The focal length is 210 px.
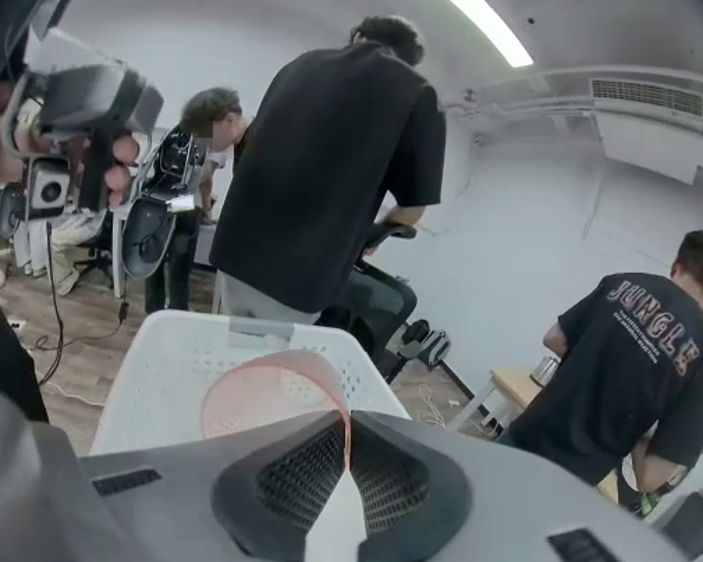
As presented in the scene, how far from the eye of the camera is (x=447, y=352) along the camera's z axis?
257.9 centimetres

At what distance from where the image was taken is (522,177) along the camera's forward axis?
2163 millimetres

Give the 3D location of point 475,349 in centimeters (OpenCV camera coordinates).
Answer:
(150.7, 80.6, 225.5)

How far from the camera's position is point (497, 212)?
242.8 centimetres

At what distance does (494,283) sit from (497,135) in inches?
86.46

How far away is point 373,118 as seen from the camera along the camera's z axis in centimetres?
39.6

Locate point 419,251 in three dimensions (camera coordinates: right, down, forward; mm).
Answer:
(1095, -493, 3327)

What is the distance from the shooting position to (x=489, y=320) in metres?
2.211

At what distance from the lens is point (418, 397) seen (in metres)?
1.876

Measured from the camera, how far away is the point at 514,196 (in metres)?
2.245

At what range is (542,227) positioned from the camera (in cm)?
188.6

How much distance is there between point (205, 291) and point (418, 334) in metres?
2.718

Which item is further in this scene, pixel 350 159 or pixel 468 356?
pixel 468 356

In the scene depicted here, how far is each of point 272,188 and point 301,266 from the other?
0.611 ft

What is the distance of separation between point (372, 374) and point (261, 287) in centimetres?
35.7

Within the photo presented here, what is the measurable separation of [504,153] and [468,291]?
205.9cm

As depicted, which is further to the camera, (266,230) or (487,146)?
(487,146)

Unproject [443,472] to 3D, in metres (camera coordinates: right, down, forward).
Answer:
(0.030, 0.060, 0.048)

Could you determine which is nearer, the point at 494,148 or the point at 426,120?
the point at 426,120

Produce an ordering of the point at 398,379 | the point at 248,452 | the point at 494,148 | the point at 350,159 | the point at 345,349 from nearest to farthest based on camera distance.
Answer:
1. the point at 248,452
2. the point at 345,349
3. the point at 350,159
4. the point at 398,379
5. the point at 494,148

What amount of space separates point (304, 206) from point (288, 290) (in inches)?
7.66

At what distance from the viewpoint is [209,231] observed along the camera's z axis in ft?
4.891

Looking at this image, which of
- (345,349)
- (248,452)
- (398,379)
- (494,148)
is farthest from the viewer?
(494,148)
